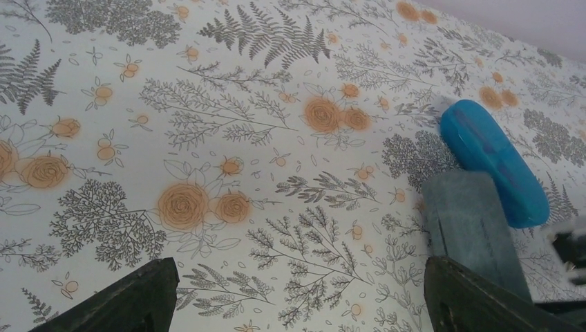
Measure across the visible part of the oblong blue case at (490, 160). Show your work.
True size ≈ 15.9 cm
Edge pixels: (451, 106), (538, 226)
Size in the image = √((538 − 451)² + (226 − 106)²) = 148 px
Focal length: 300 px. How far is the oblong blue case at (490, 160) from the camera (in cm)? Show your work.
Distance = focal length × true size ÷ size in the image = 300 × 15.9 ÷ 148 = 32.2 cm
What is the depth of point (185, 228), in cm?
24.3
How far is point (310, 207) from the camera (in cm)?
28.2
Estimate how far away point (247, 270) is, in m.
0.24
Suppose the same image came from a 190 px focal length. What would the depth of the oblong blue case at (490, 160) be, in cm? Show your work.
Distance = focal length × true size ÷ size in the image = 190 × 15.9 ÷ 148 = 20.4 cm
